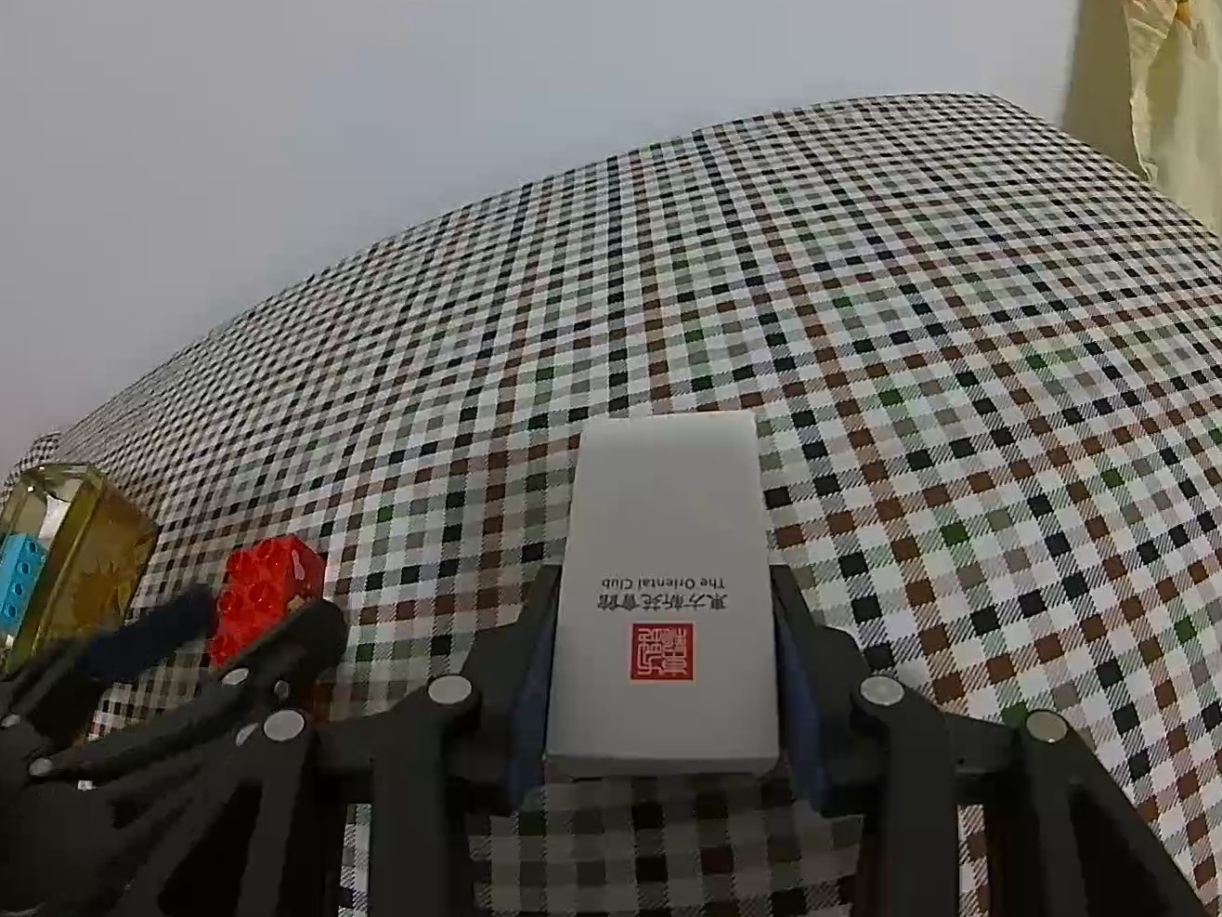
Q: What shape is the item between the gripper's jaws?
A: A rectangular box
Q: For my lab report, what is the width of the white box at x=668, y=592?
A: 0.042 meters.
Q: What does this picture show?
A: A black gripper holds a white box with red and black markings over a checkered cloth, with a few colourful objects off to the left.
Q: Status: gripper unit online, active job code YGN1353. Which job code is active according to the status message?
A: The active job code is YGN1353.
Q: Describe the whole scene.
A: A surface covered with a checkered cloth in white, black, brown and green fills most of the view, with a plain pale wall behind it. A dark gripper in the foreground grips a white box, while a red toy brick and a yellowish see-through container with something blue in it sit to the left. Some pale yellow fabric hangs in the upper right corner.
